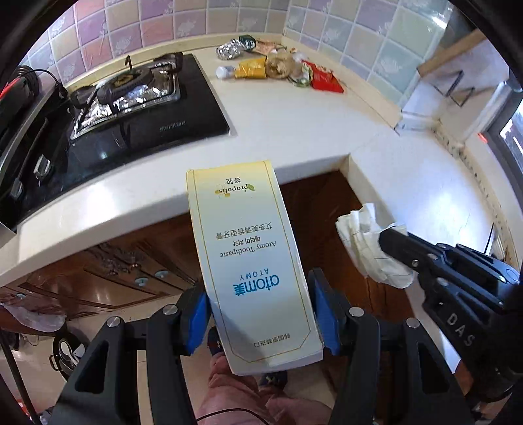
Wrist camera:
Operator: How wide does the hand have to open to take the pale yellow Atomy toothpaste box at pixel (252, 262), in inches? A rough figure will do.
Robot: About 2in across.
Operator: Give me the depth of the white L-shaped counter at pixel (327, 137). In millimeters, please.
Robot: About 270mm from the camera.
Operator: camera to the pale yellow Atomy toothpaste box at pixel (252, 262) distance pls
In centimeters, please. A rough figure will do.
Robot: It's roughly 10cm from the lens.
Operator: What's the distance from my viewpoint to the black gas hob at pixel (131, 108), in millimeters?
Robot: Roughly 244mm.
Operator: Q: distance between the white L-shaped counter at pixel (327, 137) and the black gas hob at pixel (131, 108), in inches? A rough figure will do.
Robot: About 13in.
